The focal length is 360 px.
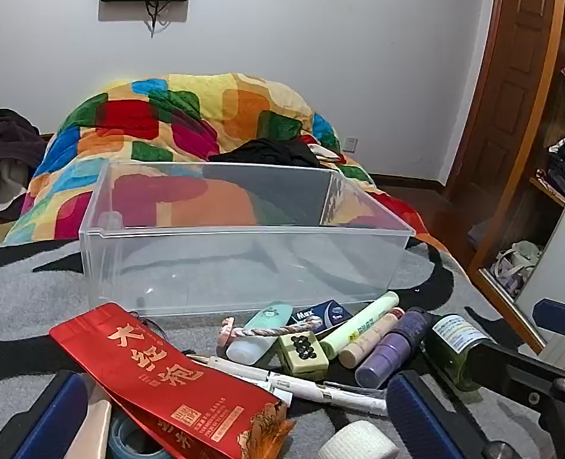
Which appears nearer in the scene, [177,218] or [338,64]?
[177,218]

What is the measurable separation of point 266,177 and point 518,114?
2.144 m

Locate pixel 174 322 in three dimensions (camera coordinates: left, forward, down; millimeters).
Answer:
(78, 247, 67)

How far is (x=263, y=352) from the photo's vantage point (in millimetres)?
217

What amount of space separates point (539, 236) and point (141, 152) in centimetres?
181.2

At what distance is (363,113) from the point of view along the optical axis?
2100 mm

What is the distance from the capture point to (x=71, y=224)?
44.8cm

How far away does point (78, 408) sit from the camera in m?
0.084

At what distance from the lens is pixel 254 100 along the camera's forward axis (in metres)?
0.968

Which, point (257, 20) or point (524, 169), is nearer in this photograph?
point (524, 169)

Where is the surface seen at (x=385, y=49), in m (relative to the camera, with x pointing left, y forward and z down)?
(-0.627, 1.892, -1.071)

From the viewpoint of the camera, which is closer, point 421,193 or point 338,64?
point 338,64

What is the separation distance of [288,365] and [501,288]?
1553mm

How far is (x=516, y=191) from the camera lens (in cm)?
130.1

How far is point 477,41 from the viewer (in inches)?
79.15

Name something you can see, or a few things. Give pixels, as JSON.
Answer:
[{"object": "empty clear bin", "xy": [238, 239]}]

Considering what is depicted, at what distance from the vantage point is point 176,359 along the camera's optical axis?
184mm

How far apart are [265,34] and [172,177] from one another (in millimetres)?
1604
